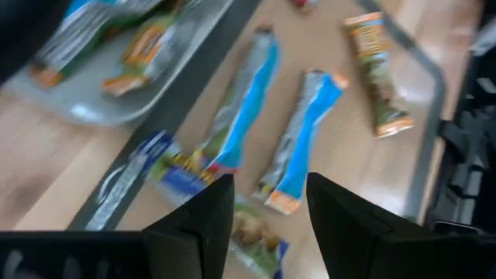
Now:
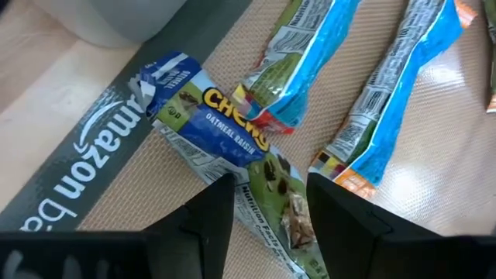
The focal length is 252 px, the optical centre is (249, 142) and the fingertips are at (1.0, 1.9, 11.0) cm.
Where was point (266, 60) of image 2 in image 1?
[212, 131]
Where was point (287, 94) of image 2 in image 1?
[225, 151]
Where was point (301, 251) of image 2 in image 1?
[248, 248]
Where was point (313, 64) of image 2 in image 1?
[241, 129]
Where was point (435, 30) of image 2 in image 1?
[322, 95]
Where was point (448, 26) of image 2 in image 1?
[329, 92]
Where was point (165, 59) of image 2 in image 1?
[151, 137]
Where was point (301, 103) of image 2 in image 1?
[238, 153]
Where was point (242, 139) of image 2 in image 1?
[197, 182]
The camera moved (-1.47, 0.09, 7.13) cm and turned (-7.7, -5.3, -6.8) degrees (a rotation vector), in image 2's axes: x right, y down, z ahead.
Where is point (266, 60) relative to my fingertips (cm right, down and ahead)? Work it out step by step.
In image 1: (212, 131)
Lens distortion: small
With the camera's turn undone = (212, 131) rotated by (7.7, 5.3, 6.8) degrees = (239, 94)
Shift in y = 94 - 60 = 34 px
Pixels from centre = 94 - 142 = -48 px
Depth = (focal length * move down - pixels from centre * move ahead) / shift = (252 * 0.09 - (-48) * 7.13) / 34 = (22.68 - (-342.24)) / 34 = 364.92 / 34 = 10.7 cm
Right of the camera = (x - centre x) * depth / focal length = (266 - 249) * 10.7 / 252 = 0.7 cm
Down from the camera = (y - centre y) * depth / focal length = (60 - 142) * 10.7 / 252 = -3.5 cm
From the fingertips = (right, down, depth) - fingertips = (0.7, -3.5, 10.7) - (1.0, 1.9, 11.0) = (-0.3, -5.4, -0.3) cm
Between the fingers? no
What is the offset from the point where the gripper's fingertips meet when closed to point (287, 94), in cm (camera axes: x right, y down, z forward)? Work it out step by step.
In image 1: (225, 151)
Lens distortion: small
With the camera's turn undone = (225, 151) rotated by (7.7, 5.3, 6.8) degrees = (249, 116)
Shift in x = 249 - 287 = -38 px
Pixels from centre = 249 - 249 = 0 px
Depth = (focal length * move right - pixels from centre * move ahead) / shift = (252 * (-1.47) - 0 * 7.13) / (-38) = (-370.44 - 0) / (-38) = -370.44 / (-38) = 9.7 cm
Right of the camera = (x - centre x) * depth / focal length = (287 - 249) * 9.7 / 252 = 1.5 cm
Down from the camera = (y - centre y) * depth / focal length = (94 - 142) * 9.7 / 252 = -1.8 cm
From the fingertips = (right, down, depth) - fingertips = (1.5, -1.8, 9.7) - (1.0, 1.9, 11.0) = (0.5, -3.7, -1.3) cm
Between the fingers? no
